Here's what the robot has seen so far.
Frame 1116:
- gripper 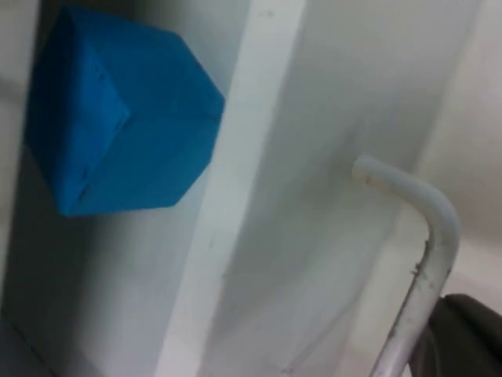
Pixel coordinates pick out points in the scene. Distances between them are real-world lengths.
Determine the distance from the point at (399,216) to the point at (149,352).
13.5 cm

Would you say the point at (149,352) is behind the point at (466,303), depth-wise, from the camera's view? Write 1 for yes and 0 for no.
1

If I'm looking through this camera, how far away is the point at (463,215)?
15.8 cm

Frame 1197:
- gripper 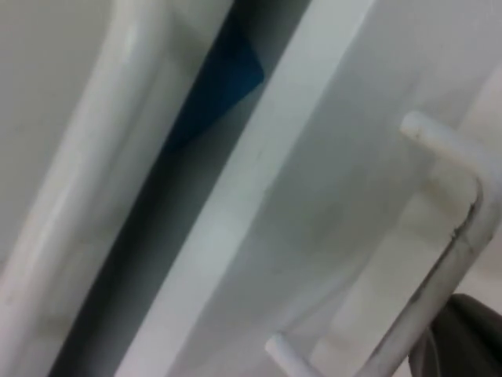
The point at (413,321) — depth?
9.4 cm

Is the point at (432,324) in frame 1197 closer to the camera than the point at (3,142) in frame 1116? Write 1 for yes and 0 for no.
1

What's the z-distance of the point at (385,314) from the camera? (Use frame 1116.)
17.5 cm

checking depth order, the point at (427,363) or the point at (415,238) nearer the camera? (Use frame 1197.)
the point at (427,363)

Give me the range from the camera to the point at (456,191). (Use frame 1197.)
16.2 cm

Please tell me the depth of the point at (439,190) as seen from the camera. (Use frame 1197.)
16.5 cm

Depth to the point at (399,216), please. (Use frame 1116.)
16.9 cm

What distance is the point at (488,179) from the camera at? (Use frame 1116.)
15.3 cm

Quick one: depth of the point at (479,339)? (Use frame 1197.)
9.4 cm

